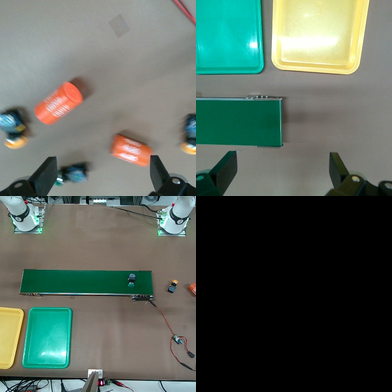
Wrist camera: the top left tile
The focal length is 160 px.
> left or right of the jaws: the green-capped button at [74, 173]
left
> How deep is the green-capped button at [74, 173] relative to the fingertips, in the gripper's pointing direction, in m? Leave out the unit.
0.198
